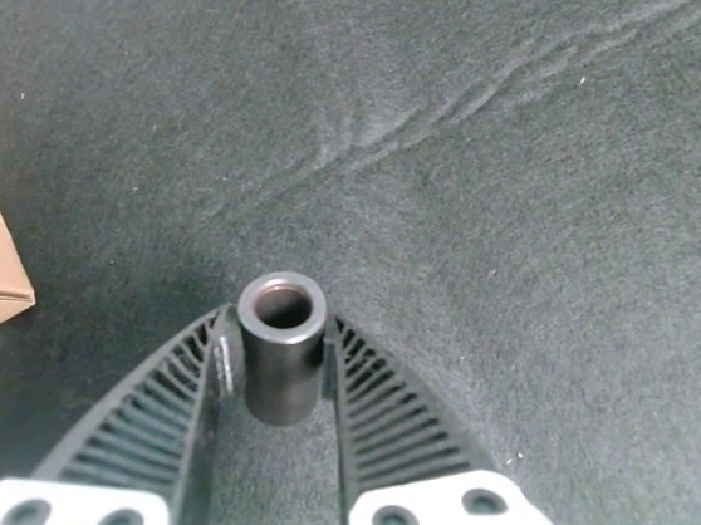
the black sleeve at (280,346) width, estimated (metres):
0.017
